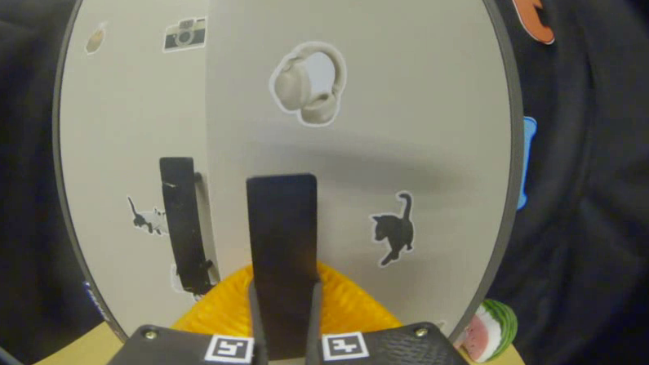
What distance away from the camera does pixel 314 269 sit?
0.116 m

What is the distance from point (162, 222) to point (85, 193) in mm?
128

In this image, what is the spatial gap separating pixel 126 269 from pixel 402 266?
12.30 inches

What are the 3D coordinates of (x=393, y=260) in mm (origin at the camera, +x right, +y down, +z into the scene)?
(53, 67, 185)

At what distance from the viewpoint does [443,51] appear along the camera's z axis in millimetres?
144

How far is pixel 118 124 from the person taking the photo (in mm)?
201

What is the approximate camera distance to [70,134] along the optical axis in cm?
19.9

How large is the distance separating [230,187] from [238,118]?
0.161 feet

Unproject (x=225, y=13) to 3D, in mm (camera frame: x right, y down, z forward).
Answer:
(-59, -122, 125)

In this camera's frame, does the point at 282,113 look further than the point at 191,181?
No

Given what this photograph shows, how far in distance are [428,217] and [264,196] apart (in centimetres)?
12.2

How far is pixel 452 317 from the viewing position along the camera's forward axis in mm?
231

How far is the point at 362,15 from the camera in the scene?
0.134 m

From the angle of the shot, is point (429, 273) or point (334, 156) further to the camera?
point (429, 273)

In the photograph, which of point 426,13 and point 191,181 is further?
point 191,181

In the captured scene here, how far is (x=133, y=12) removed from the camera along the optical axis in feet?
0.561

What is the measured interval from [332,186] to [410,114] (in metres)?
0.071

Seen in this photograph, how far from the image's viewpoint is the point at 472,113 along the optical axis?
0.519ft

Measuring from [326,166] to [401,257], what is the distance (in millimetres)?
98

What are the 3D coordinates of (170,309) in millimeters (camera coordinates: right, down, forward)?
(-186, 195, 257)

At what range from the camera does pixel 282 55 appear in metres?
0.137
